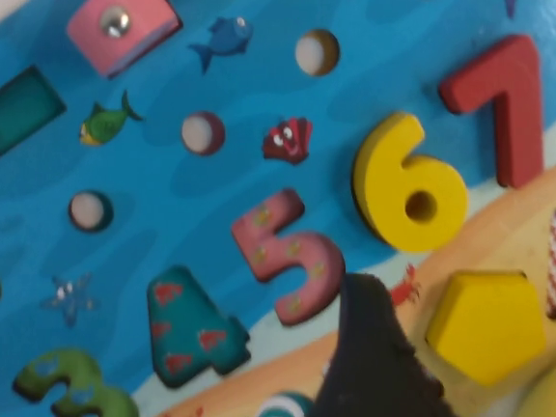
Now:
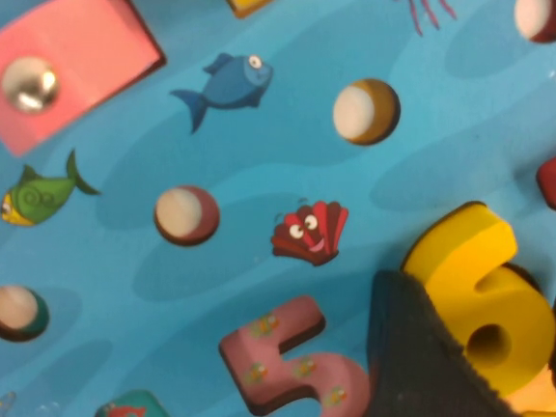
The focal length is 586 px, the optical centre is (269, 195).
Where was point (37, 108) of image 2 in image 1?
[117, 36]
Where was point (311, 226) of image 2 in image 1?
[288, 136]
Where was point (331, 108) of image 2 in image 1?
[294, 51]
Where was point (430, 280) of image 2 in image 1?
[368, 164]
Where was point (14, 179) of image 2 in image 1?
[88, 113]
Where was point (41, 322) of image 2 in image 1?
[107, 218]
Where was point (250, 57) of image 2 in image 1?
[237, 18]
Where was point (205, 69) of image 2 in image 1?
[208, 29]
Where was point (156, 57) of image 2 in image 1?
[176, 23]
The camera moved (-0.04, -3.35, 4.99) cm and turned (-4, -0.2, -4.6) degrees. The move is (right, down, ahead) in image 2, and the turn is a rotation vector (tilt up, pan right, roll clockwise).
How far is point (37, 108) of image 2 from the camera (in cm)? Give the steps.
In image 1: (117, 36)
Lens distortion: small
Without the rotation = (117, 36) rotated by (4, 0.2, 4.6) degrees = (131, -21)
Parallax in y = -21 - 108 = -129 px
Pixels from centre = -21 - 195 = -216 px
Depth = (focal length * move down - pixels from centre * move ahead) / parallax = (586 * (-3.35) - (-216) * 4.99) / (-129) = (-1963.1 - (-1077.84)) / (-129) = -885.26 / (-129) = 6.9 cm
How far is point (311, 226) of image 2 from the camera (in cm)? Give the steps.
In image 1: (288, 136)
Lens distortion: small
Without the rotation = (288, 136) rotated by (4, 0.2, 4.6) degrees = (297, 96)
Parallax in y = 96 - 226 = -130 px
Pixels from centre = 96 - 195 = -99 px
Depth = (focal length * move down - pixels from centre * move ahead) / parallax = (586 * (-3.35) - (-99) * 4.99) / (-130) = (-1963.1 - (-494.01)) / (-130) = -1469.09 / (-130) = 11.3 cm
